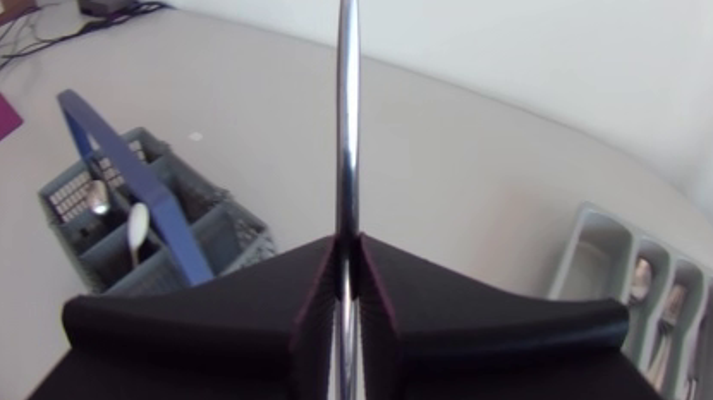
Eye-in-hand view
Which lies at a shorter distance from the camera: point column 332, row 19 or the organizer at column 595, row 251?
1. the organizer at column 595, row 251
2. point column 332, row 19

1

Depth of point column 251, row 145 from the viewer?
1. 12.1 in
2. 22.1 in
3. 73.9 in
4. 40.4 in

2

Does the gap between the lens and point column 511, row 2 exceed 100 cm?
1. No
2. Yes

1

